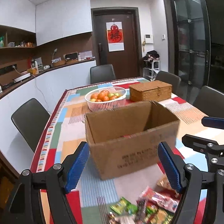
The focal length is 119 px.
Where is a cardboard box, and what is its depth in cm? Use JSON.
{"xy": [132, 135], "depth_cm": 24.4}
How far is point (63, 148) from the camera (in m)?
0.42
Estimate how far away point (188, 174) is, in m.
0.06
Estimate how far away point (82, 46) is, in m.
1.86
